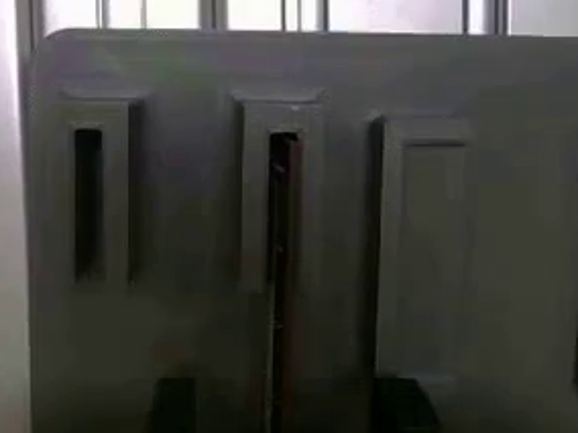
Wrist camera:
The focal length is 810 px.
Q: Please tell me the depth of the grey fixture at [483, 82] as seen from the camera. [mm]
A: 169 mm
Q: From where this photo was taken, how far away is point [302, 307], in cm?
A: 17.3 cm
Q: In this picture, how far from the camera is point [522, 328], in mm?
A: 179 mm
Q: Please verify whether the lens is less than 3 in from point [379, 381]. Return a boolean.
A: false
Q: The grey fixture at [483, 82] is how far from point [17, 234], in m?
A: 0.105 m
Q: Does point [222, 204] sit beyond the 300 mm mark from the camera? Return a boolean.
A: false
